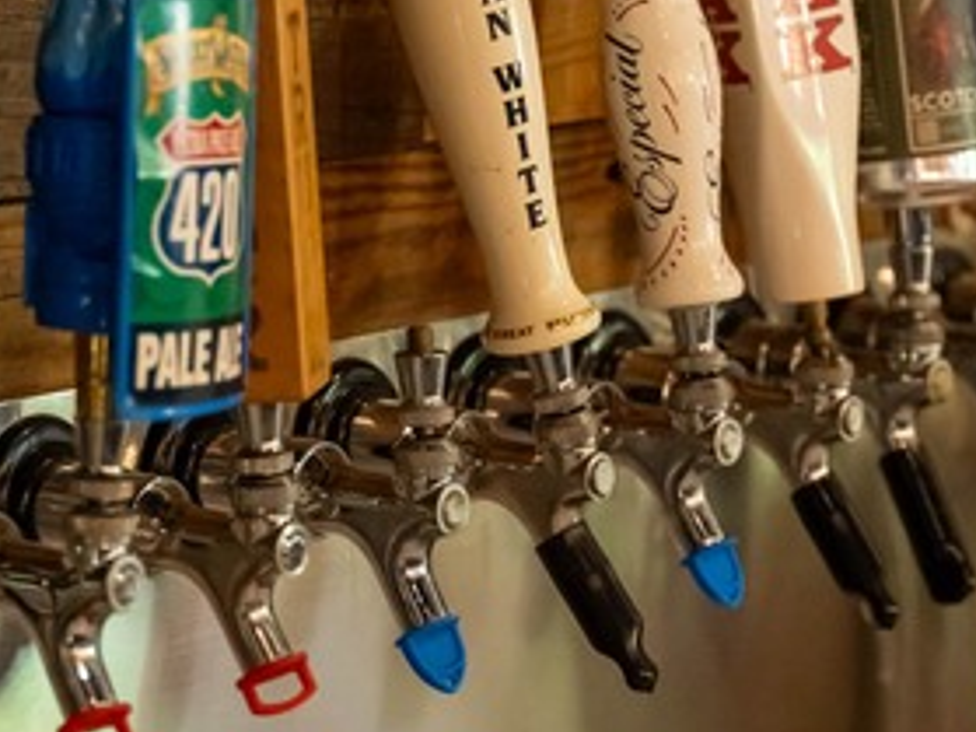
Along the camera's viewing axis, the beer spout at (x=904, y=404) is 1.58 meters out.
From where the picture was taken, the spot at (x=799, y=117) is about 1.50 meters away.
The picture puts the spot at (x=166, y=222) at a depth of 1.29 meters.
